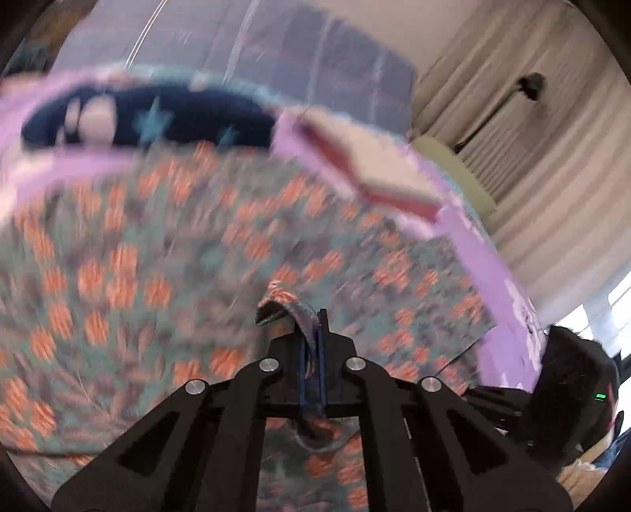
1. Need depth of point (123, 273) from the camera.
It's 11.2 cm away.
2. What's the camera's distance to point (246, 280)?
Looks like 15.5 cm.
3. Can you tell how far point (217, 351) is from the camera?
Its depth is about 11.6 cm.
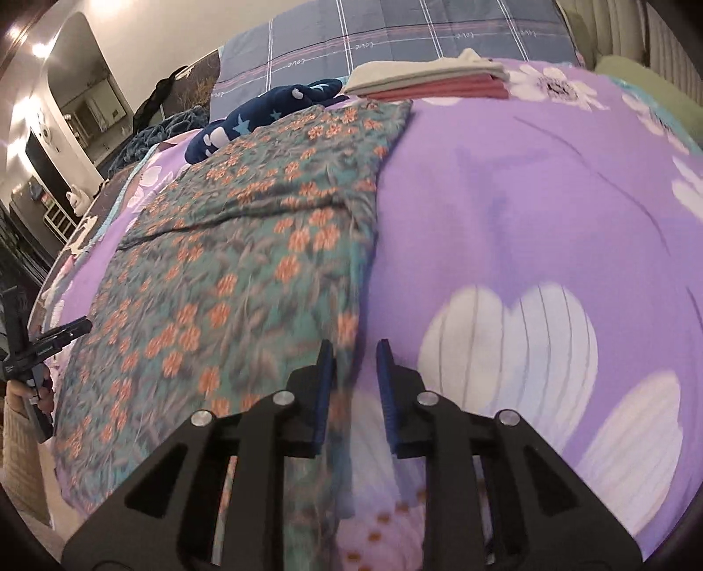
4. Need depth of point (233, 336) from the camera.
It's 15.0 cm away.
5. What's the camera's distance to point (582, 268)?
Looks like 9.9 cm.
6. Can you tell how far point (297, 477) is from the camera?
Its depth is about 9.4 cm.
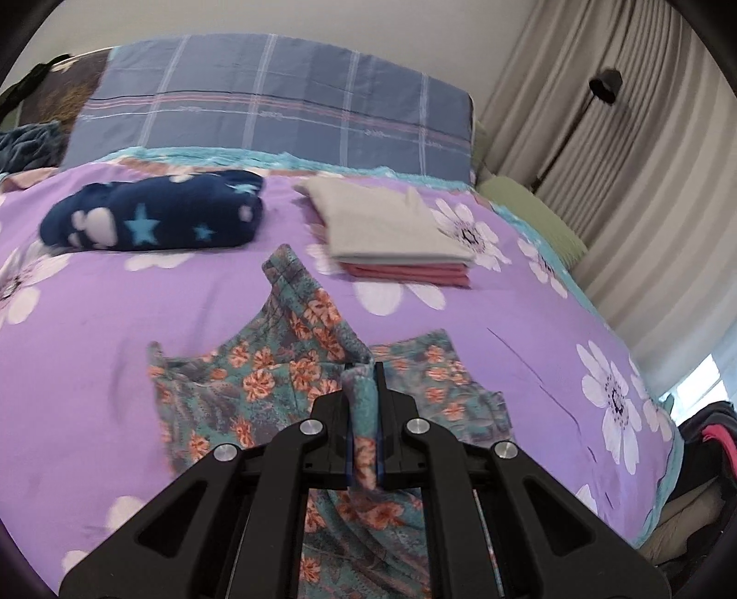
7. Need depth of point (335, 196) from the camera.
It's 39.8 cm away.
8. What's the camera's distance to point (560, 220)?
Looks like 88.9 cm.
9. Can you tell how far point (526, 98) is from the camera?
Its depth is about 100.6 cm.
